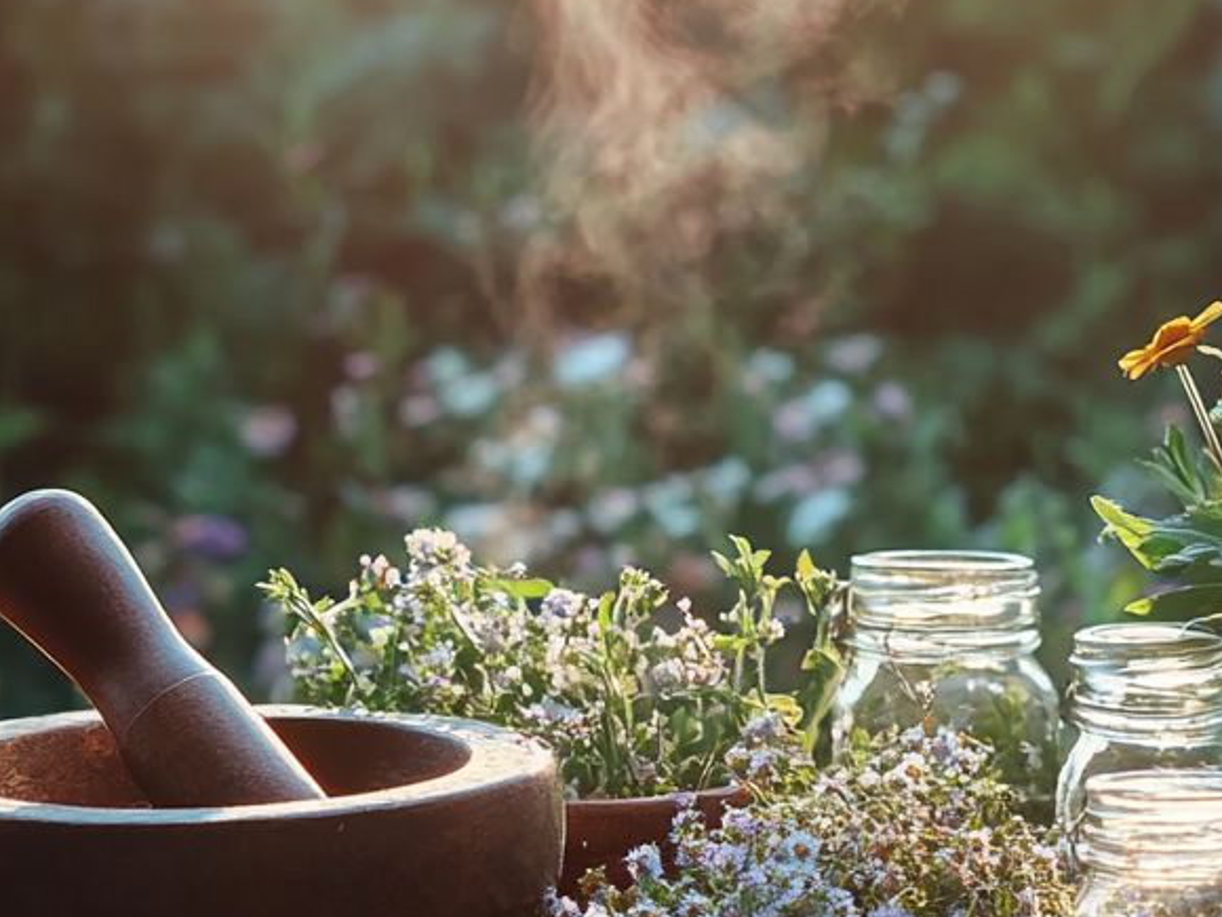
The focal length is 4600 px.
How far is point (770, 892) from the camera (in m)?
1.279
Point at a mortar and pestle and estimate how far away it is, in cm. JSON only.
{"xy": [188, 863], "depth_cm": 120.3}
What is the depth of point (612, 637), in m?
1.434
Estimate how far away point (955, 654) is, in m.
1.426
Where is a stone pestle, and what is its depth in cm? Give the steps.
Pixel: (129, 658)
Edge pixels: (1, 511), (262, 804)
Span in pixels = sqrt((262 - 1)^2 + (804 - 511)^2) = 392 px
Actual span: about 11.1 cm
Distance = focal length * actual span / span in pixels = 4600 * 11.1 / 392 = 130.3 cm
